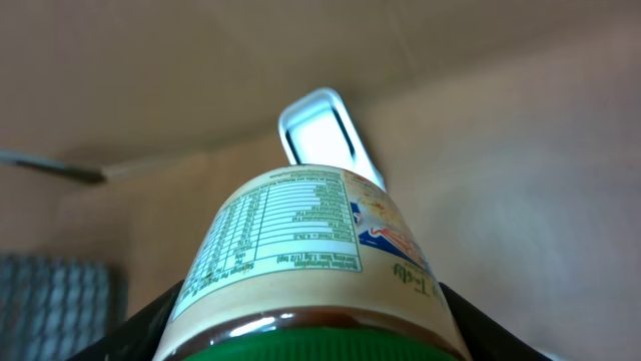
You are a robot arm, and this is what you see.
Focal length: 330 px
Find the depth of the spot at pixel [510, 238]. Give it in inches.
13.1 inches
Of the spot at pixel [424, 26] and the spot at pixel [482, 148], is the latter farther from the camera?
yes
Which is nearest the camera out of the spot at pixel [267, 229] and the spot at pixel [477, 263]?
the spot at pixel [267, 229]
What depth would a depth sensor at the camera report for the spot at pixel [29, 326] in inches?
17.4 inches
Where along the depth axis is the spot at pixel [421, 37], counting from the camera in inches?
12.9 inches
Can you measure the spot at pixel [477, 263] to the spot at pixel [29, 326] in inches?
23.0 inches
